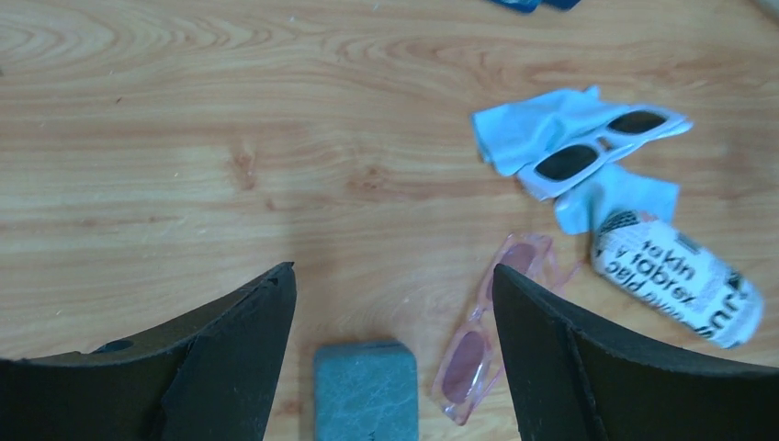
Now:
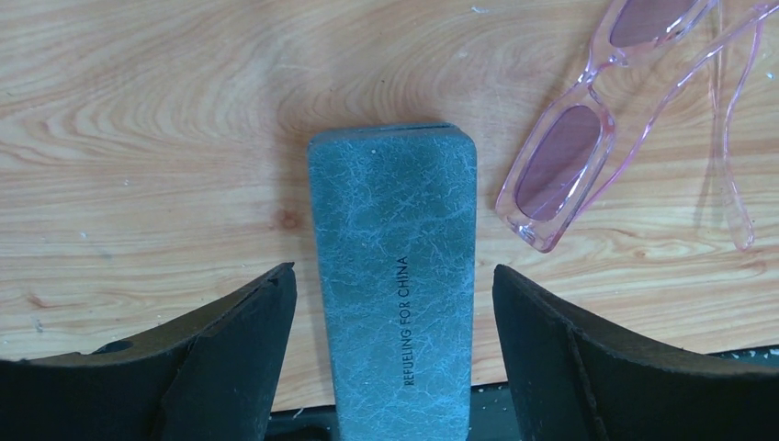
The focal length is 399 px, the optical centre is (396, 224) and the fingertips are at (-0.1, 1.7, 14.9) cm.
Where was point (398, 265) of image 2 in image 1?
[369, 438]
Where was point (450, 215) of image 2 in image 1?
[402, 402]
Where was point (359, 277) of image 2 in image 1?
out of view
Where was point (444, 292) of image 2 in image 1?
out of view
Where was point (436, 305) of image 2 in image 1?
out of view
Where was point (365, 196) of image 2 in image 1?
[350, 390]
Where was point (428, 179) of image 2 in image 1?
[388, 379]
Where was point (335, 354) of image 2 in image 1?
out of view
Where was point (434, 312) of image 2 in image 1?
out of view
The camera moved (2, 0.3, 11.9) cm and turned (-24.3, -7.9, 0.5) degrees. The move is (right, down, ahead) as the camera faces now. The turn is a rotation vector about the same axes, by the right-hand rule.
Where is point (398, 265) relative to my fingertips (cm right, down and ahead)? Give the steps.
In image 1: (369, 438)
Lens distortion: small
Without the rotation = (369, 438) rotated by (24.3, 7.9, -0.5) degrees = (426, 251)
Shift in x = 426 - 398 = 28 px
Pixels from centre = 426 - 396 = 30 px
Depth = (focal length * move right - pixels from centre * move ahead) / shift = (399 * 2 - 30 * 11.9) / 28 = (798 - 357) / 28 = 441 / 28 = 15.8 cm
Right of the camera = (x - centre x) * depth / focal length = (398 - 396) * 15.8 / 399 = 0.1 cm
Down from the camera = (y - centre y) * depth / focal length = (265 - 224) * 15.8 / 399 = 1.6 cm
Offset = (right, down, depth) - fingertips = (0.1, 1.6, 15.8) - (-0.1, 1.7, 14.9) = (0.2, -0.1, 0.9) cm
Between the fingers? maybe
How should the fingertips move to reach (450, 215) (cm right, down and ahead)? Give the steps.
In image 1: (402, 402)
Lens distortion: small
Without the rotation = (402, 402) rotated by (24.3, 7.9, -0.5) degrees = (456, 223)
Shift in y = 223 - 215 = 8 px, too small to triangulate
Depth: about 15.8 cm
Right of the camera = (x - centre x) * depth / focal length = (450 - 396) * 15.8 / 399 = 2.1 cm
Down from the camera = (y - centre y) * depth / focal length = (215 - 224) * 15.8 / 399 = -0.4 cm
Offset = (right, down, depth) - fingertips = (2.1, -0.4, 15.8) - (-0.1, 1.7, 14.9) = (2.2, -2.1, 0.9) cm
Between the fingers? no
